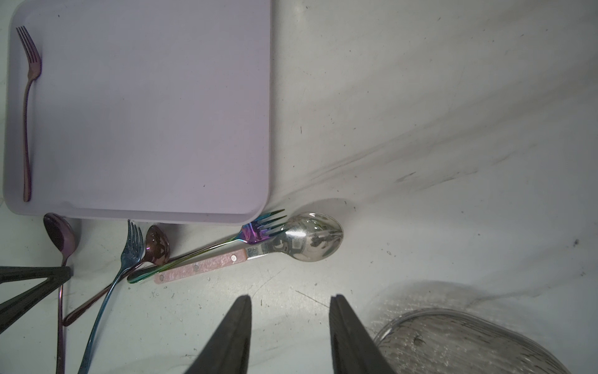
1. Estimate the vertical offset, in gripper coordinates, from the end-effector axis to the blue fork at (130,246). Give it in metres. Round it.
down by 0.07
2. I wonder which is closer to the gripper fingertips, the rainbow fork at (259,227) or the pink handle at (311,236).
pink handle
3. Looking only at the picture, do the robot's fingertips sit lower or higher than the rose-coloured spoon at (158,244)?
lower
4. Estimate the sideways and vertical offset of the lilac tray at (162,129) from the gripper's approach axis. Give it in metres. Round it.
left by 0.15 and up by 0.04
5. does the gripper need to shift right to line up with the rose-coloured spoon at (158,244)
no
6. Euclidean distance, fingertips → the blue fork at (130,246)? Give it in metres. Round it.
0.23
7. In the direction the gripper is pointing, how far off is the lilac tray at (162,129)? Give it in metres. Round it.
0.17
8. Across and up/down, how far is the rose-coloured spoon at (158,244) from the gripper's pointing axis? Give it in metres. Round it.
left by 0.15 and down by 0.06
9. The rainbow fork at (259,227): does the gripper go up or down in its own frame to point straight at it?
down
